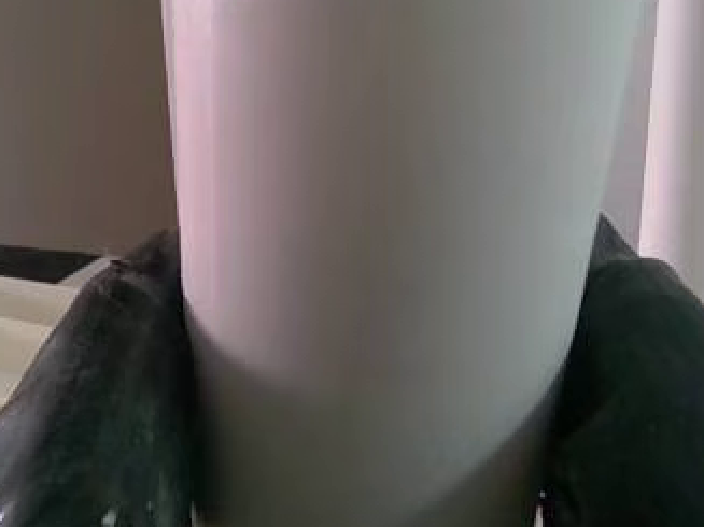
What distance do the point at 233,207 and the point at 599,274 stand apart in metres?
0.03

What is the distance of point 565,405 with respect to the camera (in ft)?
0.24

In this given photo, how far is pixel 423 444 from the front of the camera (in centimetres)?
6.8

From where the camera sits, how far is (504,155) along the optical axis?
0.199ft

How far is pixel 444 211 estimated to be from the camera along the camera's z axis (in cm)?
6.1

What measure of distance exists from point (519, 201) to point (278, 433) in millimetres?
26

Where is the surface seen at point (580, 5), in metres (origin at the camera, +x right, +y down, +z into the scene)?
(0.015, -0.018, 0.059)

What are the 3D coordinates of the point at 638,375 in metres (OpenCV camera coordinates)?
(0.020, 0.008, 0.066)

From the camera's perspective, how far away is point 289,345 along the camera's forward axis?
0.07 metres

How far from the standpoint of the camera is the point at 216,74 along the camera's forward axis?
6.2 centimetres

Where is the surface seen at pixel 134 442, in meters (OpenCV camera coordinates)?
(-0.015, 0.012, 0.061)

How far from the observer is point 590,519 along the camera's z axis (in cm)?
6.7

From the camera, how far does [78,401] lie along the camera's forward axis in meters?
0.06

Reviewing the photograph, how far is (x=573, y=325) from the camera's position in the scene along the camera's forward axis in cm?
7.2

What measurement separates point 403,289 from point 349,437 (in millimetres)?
13
